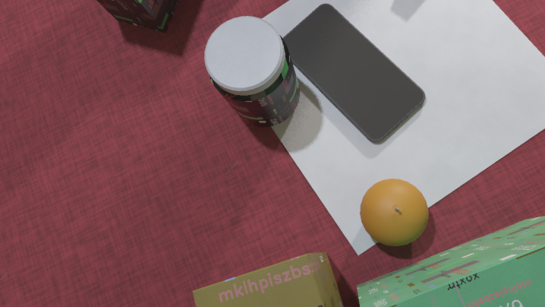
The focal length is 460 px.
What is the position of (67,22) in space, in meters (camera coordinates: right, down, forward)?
(-0.241, -0.155, 0.544)

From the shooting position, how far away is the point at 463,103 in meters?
0.448

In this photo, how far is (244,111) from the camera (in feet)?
1.381

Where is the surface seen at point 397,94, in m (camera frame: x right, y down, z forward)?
(0.125, -0.059, 0.452)

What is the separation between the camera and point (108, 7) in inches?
19.69

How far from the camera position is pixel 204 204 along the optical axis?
1.548ft

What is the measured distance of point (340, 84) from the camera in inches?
18.27

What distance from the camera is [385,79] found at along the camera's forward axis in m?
0.457

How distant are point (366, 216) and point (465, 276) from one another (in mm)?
172

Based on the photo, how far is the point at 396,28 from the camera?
475 mm

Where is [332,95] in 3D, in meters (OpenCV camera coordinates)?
(0.061, -0.059, 0.463)

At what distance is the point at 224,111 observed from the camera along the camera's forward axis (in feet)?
1.604

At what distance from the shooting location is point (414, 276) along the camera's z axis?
316 mm

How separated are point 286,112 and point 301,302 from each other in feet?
0.777
